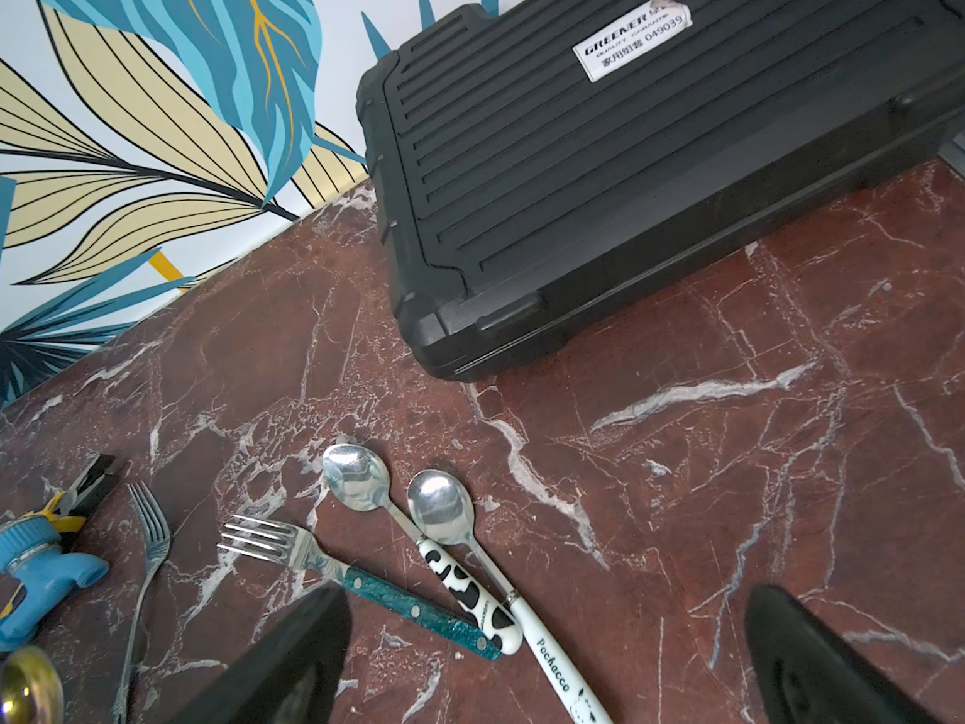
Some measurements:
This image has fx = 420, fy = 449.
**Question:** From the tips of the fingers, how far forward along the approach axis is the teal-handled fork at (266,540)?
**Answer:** Still 16.5 centimeters.

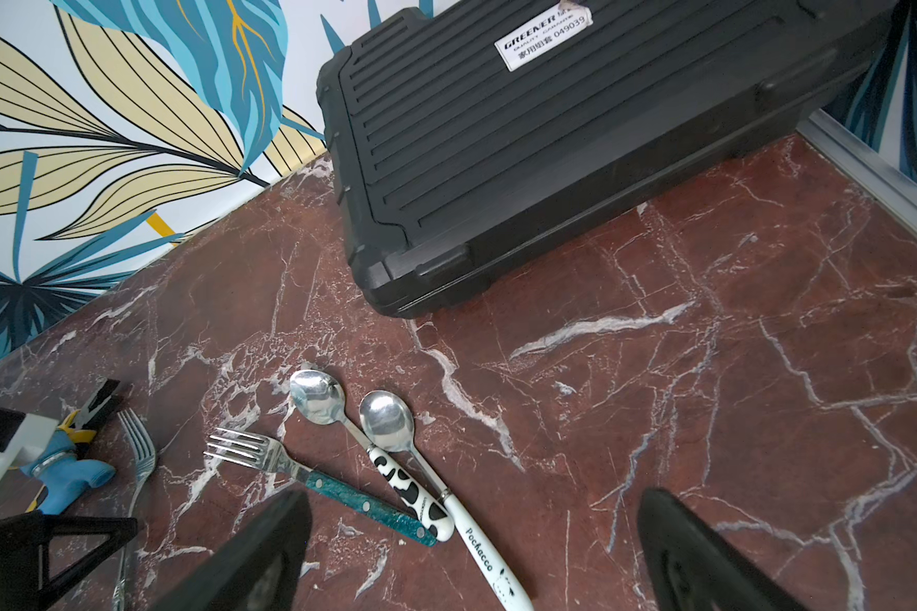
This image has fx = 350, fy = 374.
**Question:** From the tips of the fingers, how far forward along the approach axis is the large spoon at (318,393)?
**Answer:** Still 16.3 centimeters.

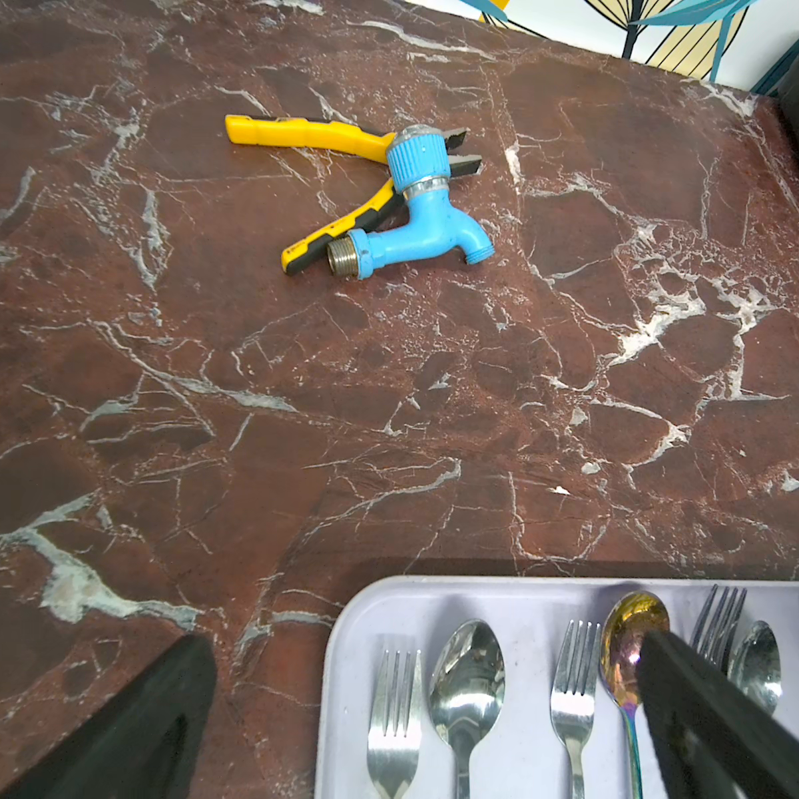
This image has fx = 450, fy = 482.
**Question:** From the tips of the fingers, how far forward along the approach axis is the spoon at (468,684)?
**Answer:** Still 6.5 centimeters.

